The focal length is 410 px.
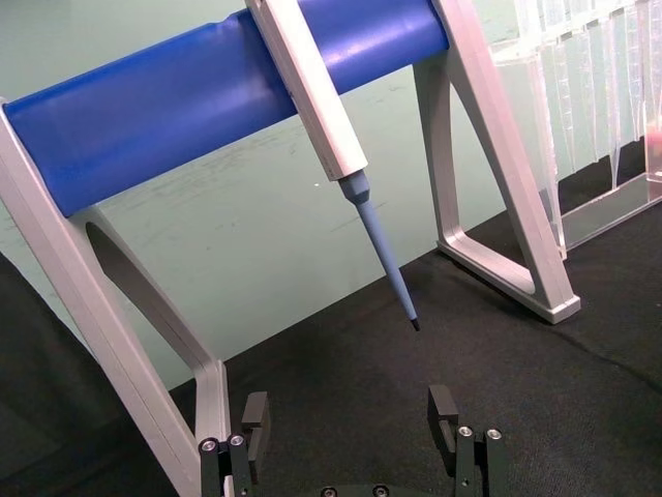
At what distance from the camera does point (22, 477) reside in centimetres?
35.4

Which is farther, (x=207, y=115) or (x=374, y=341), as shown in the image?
(x=374, y=341)

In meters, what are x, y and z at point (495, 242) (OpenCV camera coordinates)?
(0.172, 0.000, 0.428)

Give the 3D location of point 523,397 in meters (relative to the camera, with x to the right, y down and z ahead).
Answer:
(0.120, 0.097, 0.255)

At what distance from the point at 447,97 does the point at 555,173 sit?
113 millimetres

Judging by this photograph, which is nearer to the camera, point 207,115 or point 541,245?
point 207,115

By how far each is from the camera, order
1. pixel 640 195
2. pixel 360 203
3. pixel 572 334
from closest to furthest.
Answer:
pixel 360 203 < pixel 572 334 < pixel 640 195

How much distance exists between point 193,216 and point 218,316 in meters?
0.180

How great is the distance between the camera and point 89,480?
0.330 metres

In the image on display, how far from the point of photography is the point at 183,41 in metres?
0.233

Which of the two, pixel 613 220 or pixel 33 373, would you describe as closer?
pixel 613 220

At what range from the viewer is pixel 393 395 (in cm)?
29.5

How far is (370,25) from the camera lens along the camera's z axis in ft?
0.810

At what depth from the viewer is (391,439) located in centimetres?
26.3

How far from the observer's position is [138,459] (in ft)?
1.098

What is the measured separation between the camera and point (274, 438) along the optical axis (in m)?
0.300

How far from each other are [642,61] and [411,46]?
0.823ft

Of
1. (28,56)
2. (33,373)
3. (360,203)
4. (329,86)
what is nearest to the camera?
(329,86)

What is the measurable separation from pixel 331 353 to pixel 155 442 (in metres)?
0.163

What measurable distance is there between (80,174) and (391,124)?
1.878 feet

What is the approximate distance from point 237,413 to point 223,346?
0.398 m

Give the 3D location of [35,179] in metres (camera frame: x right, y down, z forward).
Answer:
(-0.162, -0.034, 0.220)

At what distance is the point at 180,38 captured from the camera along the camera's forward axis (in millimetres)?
234
